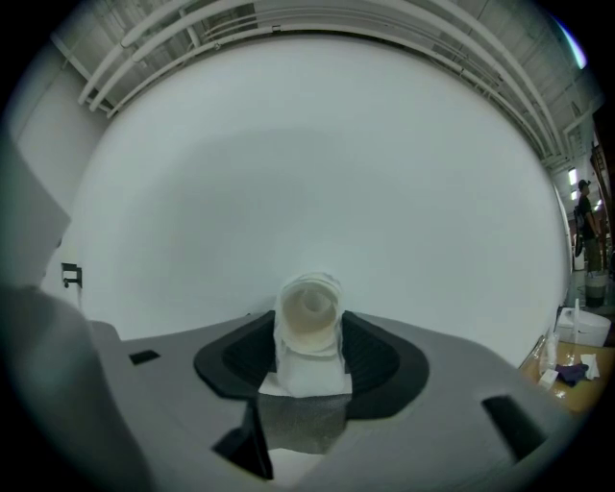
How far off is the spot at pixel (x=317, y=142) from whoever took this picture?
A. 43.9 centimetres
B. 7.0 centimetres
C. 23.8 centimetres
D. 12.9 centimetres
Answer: C
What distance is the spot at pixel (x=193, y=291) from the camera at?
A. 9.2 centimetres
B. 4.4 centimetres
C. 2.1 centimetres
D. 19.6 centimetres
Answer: D
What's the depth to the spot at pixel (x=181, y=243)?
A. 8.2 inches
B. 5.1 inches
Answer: A
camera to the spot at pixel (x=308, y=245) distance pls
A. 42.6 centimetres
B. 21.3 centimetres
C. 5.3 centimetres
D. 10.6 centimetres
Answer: B
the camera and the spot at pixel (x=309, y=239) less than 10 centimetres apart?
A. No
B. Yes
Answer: A
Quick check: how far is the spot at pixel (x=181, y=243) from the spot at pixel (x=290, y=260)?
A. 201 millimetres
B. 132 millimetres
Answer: A
